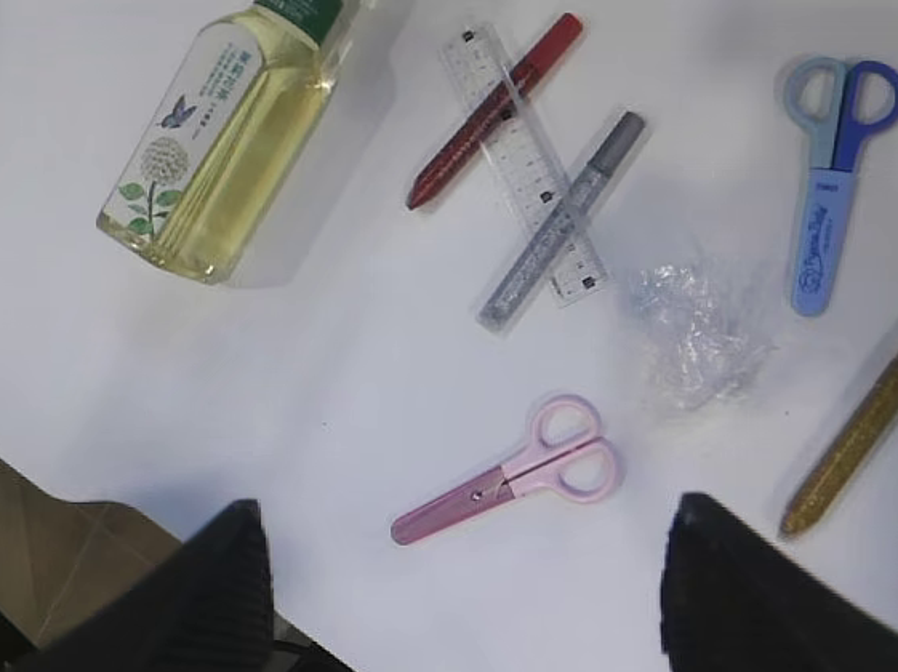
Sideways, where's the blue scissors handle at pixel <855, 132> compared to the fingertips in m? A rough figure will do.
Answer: 0.19 m right
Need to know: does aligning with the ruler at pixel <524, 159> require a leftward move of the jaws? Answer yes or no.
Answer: no
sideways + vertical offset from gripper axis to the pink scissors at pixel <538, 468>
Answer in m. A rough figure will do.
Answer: 0.04 m right and 0.14 m down
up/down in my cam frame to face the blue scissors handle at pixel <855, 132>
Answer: up
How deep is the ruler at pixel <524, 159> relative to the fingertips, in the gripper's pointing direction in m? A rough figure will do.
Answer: 0.31 m
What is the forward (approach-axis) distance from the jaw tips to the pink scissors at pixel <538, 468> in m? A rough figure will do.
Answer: 0.23 m
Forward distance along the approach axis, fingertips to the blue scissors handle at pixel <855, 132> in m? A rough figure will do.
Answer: 0.28 m
